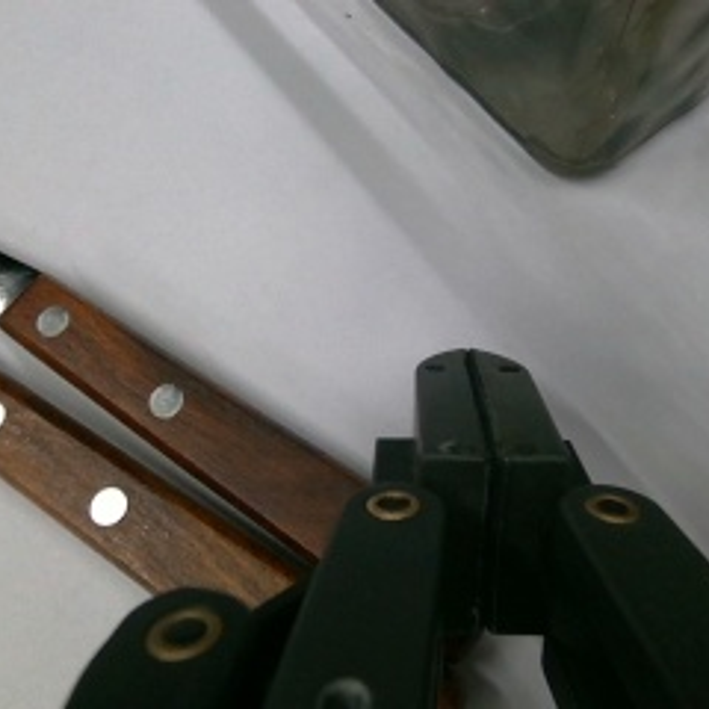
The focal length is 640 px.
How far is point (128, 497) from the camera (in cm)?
10.0
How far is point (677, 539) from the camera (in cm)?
6.2
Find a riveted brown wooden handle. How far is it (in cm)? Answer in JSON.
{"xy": [285, 485], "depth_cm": 9.9}
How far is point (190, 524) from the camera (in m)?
0.10
